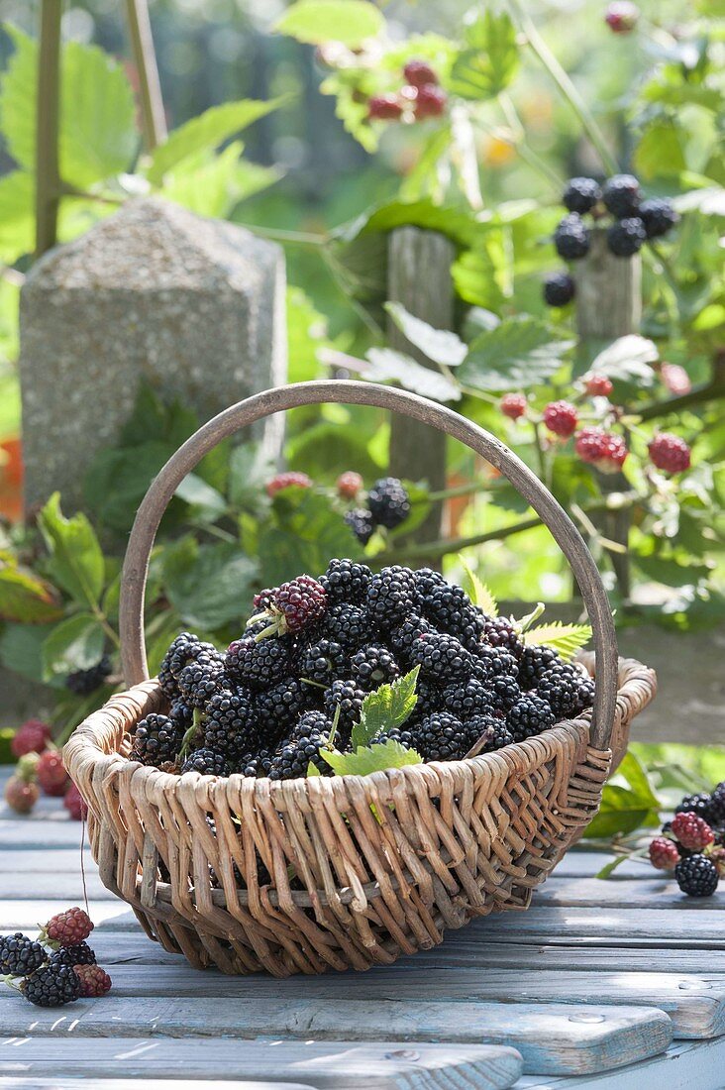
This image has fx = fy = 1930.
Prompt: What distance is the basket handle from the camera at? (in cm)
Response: Close to 86.3 centimeters.

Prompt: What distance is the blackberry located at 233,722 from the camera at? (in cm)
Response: Close to 82.9 centimeters.

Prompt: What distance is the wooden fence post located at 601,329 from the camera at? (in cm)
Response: Close to 132.9 centimeters.

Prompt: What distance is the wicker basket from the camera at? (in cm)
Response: Close to 77.0 centimeters.

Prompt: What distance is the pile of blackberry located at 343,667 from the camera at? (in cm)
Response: Close to 84.6 centimeters.

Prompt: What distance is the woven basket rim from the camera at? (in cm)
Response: Close to 76.5 centimeters.

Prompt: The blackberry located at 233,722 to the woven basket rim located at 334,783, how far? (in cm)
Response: Around 8.0 centimeters.

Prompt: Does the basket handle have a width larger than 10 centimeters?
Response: yes

